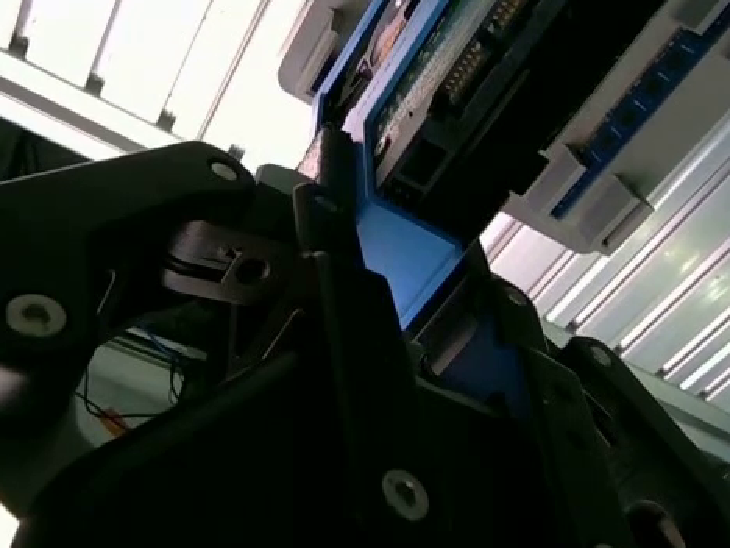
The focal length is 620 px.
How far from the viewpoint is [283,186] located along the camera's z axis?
0.398 ft

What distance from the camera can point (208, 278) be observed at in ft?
0.34

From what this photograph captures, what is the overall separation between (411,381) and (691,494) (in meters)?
0.05

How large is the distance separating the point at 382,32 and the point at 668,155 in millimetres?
205

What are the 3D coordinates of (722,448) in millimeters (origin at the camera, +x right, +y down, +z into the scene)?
(262, 128, 467)

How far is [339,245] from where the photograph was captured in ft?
0.34

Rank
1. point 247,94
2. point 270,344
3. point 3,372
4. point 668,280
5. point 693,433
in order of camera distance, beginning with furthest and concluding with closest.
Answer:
point 693,433, point 668,280, point 247,94, point 270,344, point 3,372

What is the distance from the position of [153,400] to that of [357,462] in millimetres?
1421

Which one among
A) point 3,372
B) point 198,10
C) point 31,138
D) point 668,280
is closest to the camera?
point 3,372

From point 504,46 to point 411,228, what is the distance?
3.8cm

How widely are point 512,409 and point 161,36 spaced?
27.2 cm

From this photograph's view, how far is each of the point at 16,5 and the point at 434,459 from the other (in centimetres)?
31.6

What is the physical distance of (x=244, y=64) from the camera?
0.30m

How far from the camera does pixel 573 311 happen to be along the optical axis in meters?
0.39

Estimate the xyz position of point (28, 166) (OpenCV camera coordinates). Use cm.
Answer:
(-64.4, -20.5, 114.2)

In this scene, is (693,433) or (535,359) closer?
(535,359)

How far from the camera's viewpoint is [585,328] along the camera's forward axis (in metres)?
0.40

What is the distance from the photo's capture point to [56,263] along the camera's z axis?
74 millimetres

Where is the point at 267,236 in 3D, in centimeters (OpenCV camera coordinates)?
(-1.7, -0.7, 10.8)

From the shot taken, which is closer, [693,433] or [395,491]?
[395,491]

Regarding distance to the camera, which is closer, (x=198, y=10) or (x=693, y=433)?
(x=198, y=10)

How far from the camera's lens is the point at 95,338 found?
2.84 inches

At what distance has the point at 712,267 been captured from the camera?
37.7 cm
